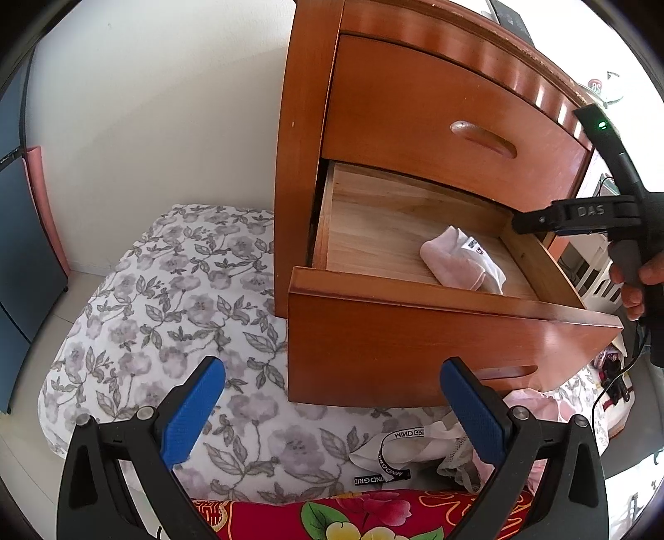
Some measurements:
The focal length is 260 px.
Question: How far does the camera sit from pixel (423, 261)? A rough figure will do.
Answer: 32 cm

Question: Pick the farther one: pixel (450, 368) or pixel (113, 264).
Answer: pixel (113, 264)

Question: what depth is pixel (390, 112) at
A rough figure will do.
Answer: 22 cm

Question: Which is nearer to the camera, would you say: pixel (469, 443) or pixel (301, 496)?
Answer: pixel (469, 443)

Question: Give the depth of pixel (391, 220) relative to the camera. A rough figure will do.
Answer: 38 cm

